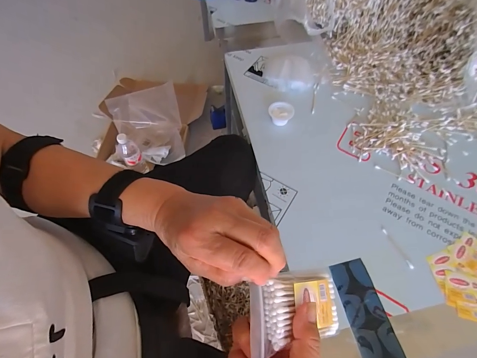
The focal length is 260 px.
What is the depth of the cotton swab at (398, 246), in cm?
43.6
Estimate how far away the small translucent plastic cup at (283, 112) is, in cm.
56.8
